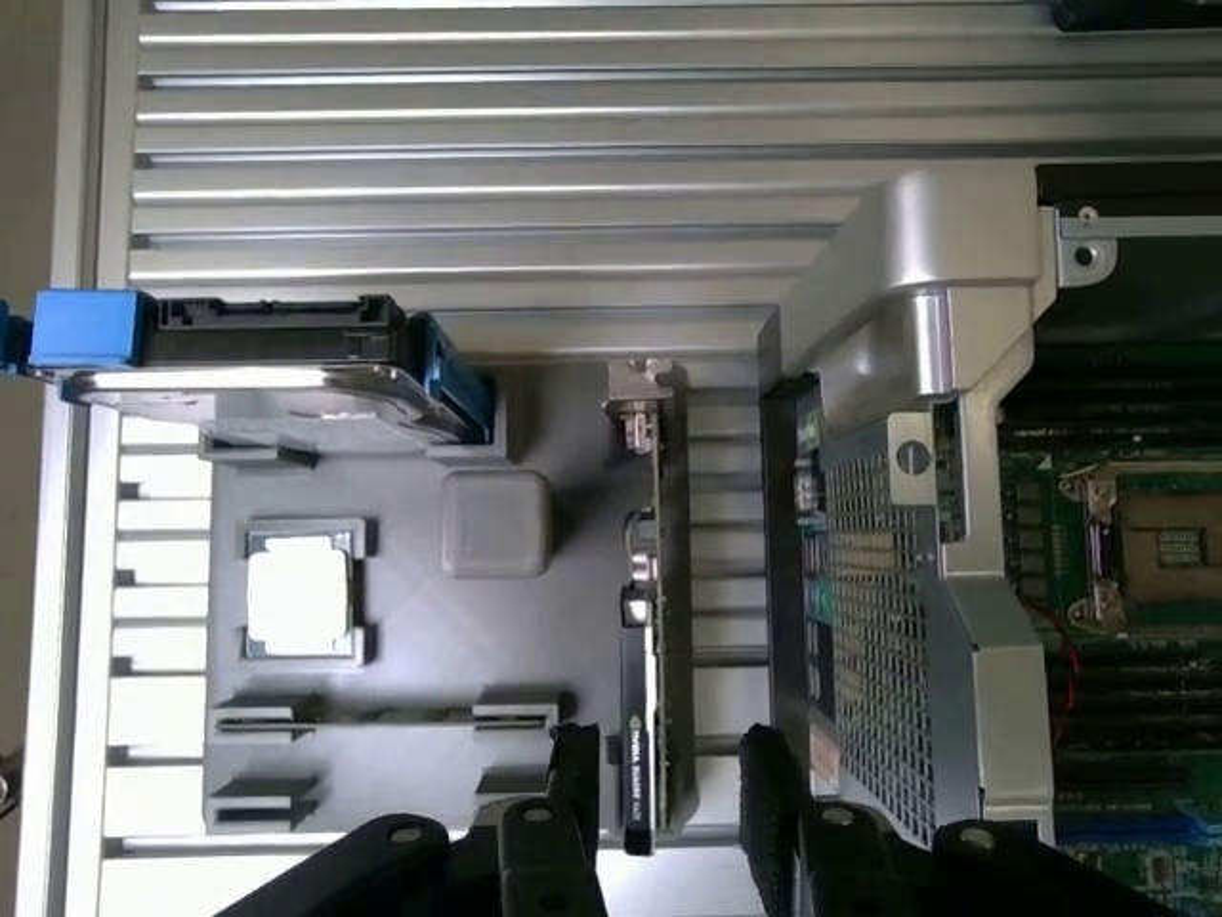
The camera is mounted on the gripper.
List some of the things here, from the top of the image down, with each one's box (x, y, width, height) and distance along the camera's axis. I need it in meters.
- hard drive: [29, 290, 466, 165], 0.202 m
- green motherboard: [1002, 355, 220, 562], 0.323 m
- gray plastic tray: [204, 361, 445, 470], 0.337 m

